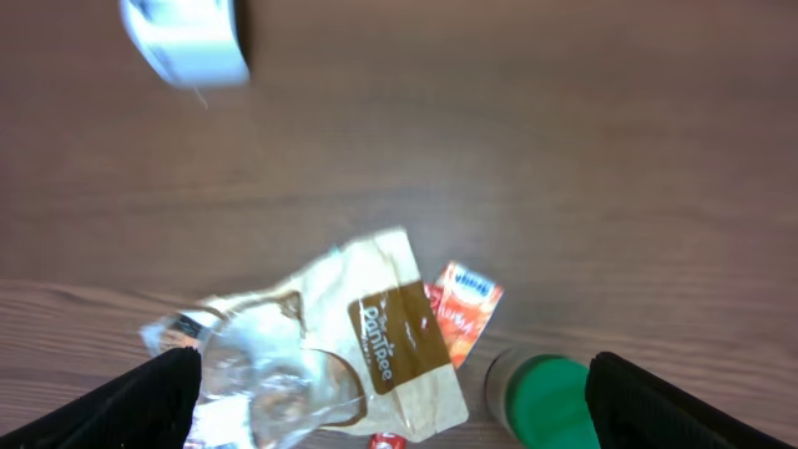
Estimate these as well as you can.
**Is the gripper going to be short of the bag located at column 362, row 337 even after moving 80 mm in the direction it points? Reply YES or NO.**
YES

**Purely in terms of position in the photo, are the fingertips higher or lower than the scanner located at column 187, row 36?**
In the photo, the fingertips appear lower than the scanner located at column 187, row 36.

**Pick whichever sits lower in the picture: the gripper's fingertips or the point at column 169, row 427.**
The point at column 169, row 427 is lower in the picture.

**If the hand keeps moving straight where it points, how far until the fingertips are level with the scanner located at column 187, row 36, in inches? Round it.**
Along where the gripper points, the separation between its tips and the scanner located at column 187, row 36 is 12 in.

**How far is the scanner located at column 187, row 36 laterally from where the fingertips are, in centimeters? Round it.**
Lining my fingers up with the scanner located at column 187, row 36 takes a sideways move of 18 cm left.

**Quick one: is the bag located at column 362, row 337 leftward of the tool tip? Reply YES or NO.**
YES

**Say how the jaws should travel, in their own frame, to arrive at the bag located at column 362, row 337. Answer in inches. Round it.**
The hand-frame displacement from the fingertips to the bag located at column 362, row 337 is 1 in left, 5 in down and 6 in forward.

